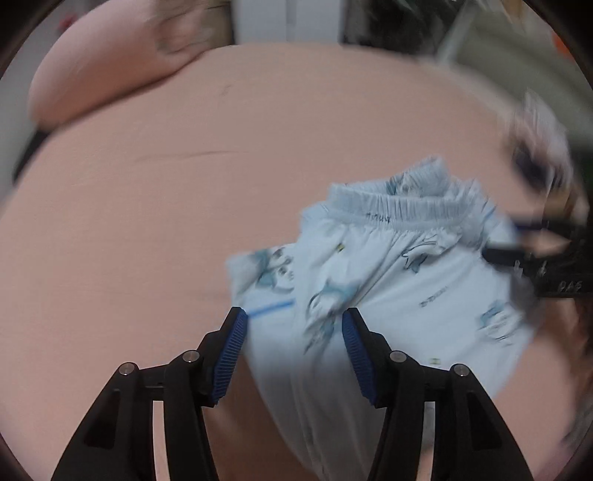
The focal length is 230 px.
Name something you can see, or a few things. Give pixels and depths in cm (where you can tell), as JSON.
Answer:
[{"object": "peach-pink sheet", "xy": [156, 207]}, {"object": "pink pillow", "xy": [111, 70]}, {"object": "pale blue trousers", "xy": [400, 281], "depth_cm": 12.5}, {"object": "gathered waistband", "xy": [404, 207]}]

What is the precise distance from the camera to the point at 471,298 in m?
0.120

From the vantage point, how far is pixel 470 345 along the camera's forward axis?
10.5 cm

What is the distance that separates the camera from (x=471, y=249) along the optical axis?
13.3 centimetres

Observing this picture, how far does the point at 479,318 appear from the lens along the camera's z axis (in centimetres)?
11.4
